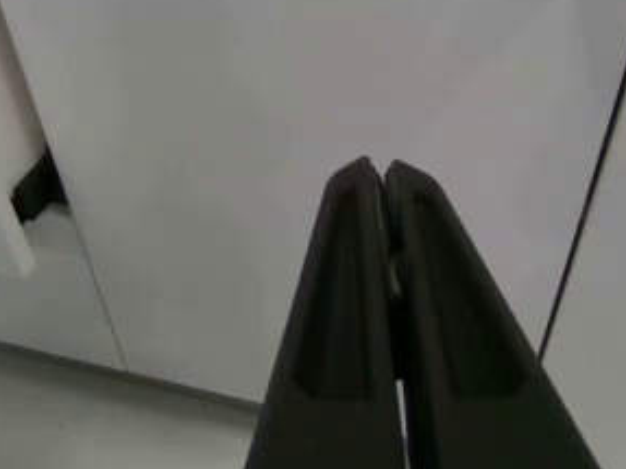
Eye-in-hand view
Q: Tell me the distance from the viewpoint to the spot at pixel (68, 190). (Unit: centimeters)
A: Close to 56.4 centimeters.
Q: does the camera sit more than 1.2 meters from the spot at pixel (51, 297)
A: No
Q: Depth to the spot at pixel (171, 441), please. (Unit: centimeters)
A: Maybe 79.1 centimeters.
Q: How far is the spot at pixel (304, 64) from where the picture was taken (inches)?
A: It's 16.2 inches away.
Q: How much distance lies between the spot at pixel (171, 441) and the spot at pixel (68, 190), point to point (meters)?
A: Roughly 0.347 meters in a straight line.
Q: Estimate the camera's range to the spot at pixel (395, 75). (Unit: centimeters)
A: Estimated at 39.6 centimeters.
